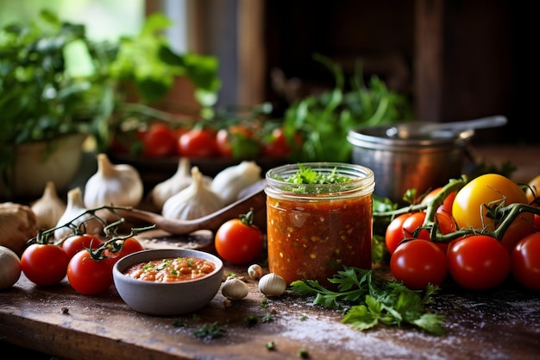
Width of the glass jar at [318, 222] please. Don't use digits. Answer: ninety-eight millimetres
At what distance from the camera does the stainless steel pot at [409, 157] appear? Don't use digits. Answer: nine hundred fifty-six millimetres
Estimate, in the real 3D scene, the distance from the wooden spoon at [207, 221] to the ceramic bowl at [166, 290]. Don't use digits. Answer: one hundred seventy-two millimetres
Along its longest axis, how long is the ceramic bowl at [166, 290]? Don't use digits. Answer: seventy-eight millimetres
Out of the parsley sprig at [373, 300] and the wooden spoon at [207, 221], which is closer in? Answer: the parsley sprig
